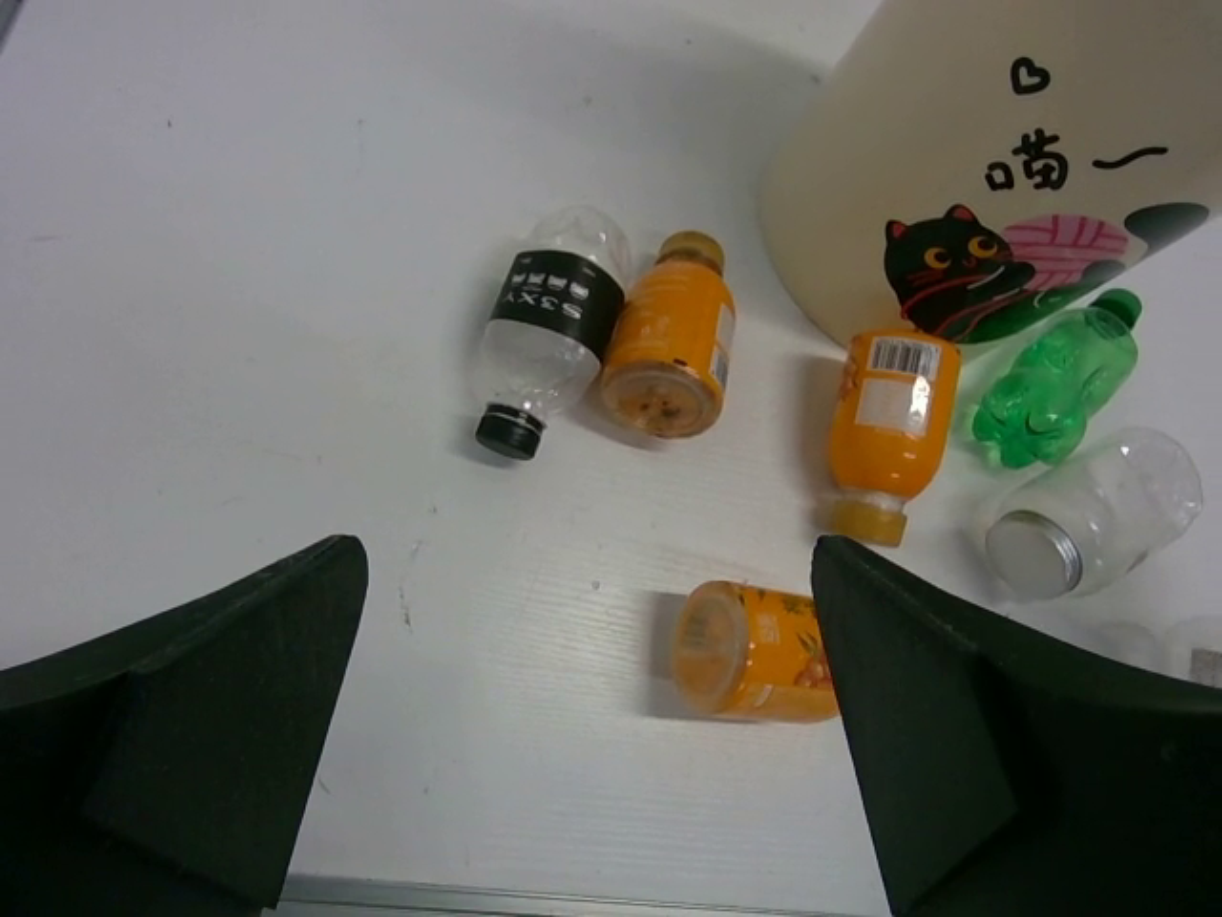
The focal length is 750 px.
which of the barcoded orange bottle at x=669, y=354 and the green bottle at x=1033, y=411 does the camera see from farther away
the green bottle
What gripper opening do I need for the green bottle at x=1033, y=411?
2.3 inches
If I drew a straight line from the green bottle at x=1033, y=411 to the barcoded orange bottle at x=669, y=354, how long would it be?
9.7 inches
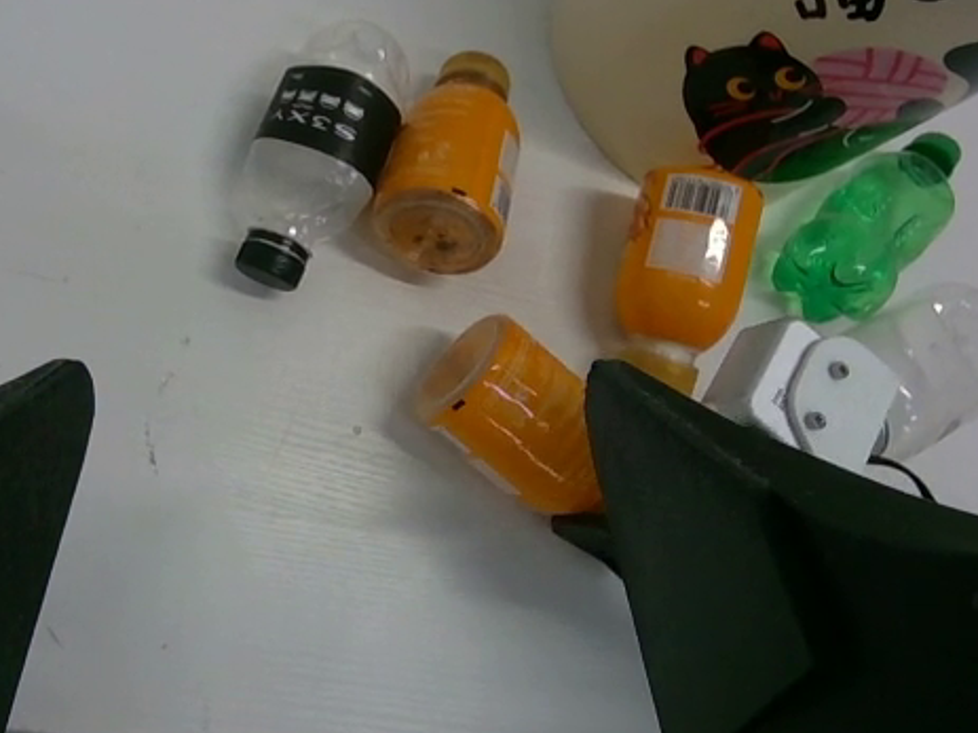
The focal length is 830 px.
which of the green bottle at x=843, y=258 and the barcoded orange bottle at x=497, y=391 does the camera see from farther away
the green bottle
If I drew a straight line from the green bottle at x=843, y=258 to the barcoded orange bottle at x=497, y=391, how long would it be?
9.6 inches
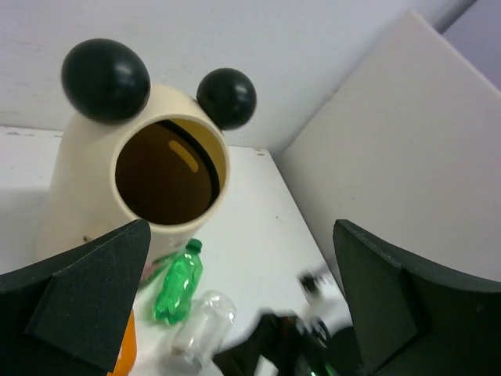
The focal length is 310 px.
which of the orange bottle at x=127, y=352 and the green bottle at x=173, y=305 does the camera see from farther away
the green bottle
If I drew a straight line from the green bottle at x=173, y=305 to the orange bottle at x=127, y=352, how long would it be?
4.0 inches
